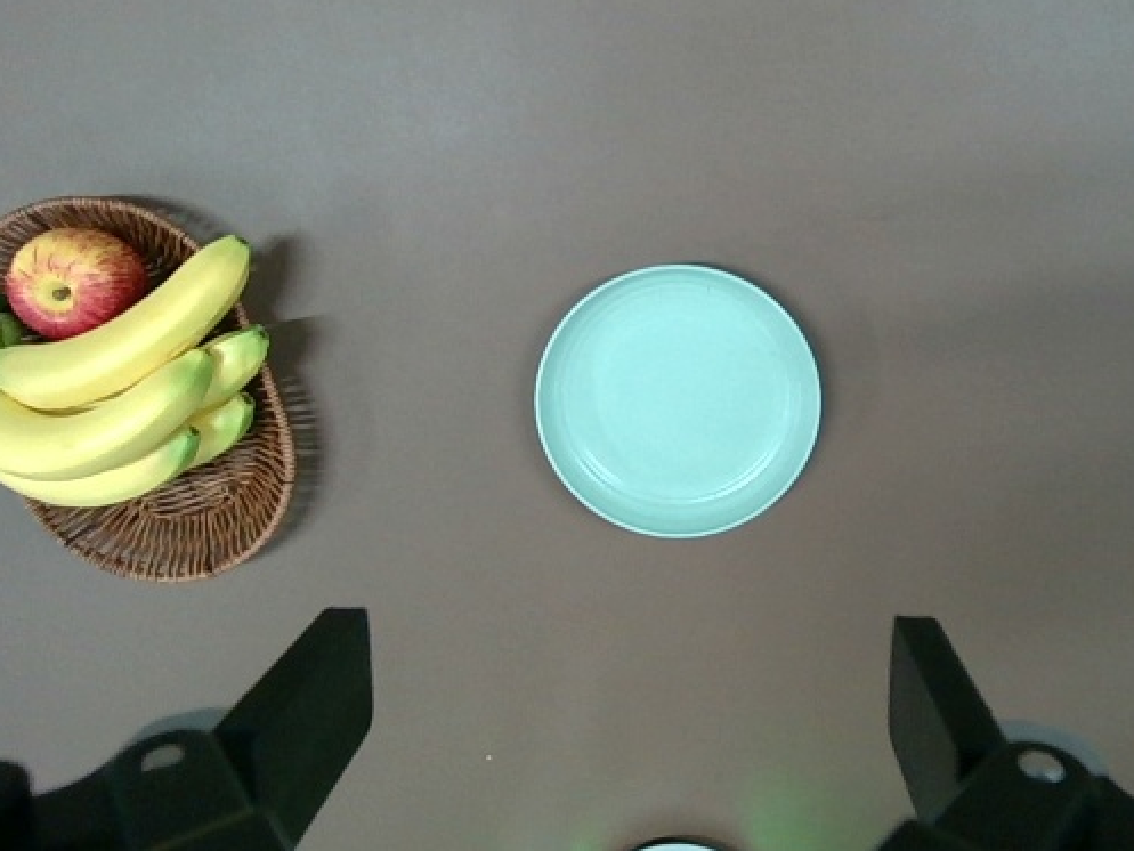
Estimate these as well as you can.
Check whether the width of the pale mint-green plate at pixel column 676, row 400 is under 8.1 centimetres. no
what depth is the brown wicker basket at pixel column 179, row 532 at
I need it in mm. Close to 646 millimetres.
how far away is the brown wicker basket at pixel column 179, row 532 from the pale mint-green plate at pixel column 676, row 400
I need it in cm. About 37.9 centimetres, straight-line.
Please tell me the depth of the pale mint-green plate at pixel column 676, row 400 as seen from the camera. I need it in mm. Estimated at 637 millimetres.
